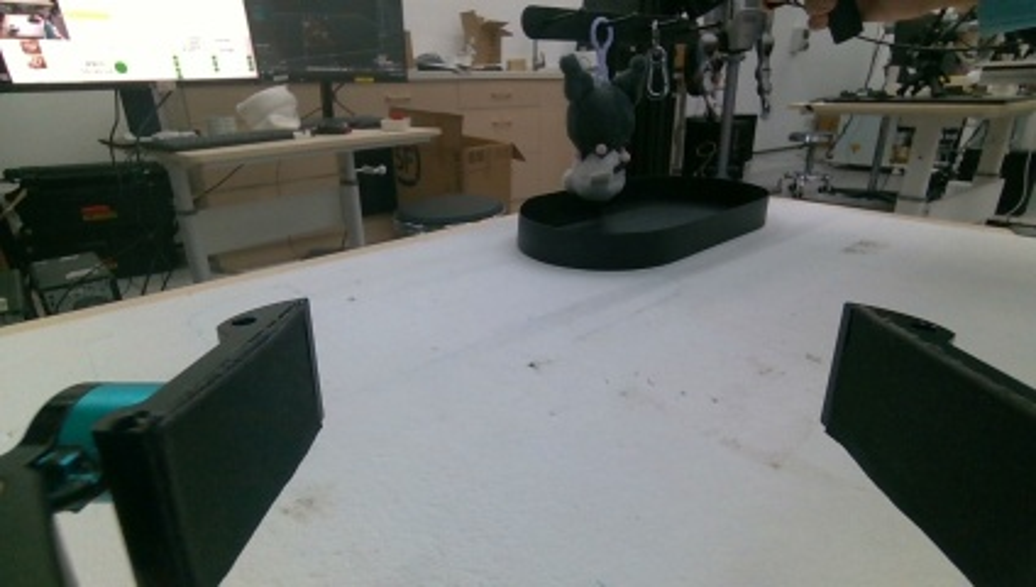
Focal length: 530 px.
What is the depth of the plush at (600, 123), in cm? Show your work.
True size ~ 10.3 cm
Opposite edges: (598, 199), (602, 82)
Size in the image = sqrt((602 - 598)**2 + (199 - 82)**2) = 117 px
Distance from the camera = focal length * true size / size in the image = 530 * 10.3 / 117 = 46.7 cm
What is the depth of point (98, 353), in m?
0.30
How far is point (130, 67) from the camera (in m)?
1.36
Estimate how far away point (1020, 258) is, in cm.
42.3
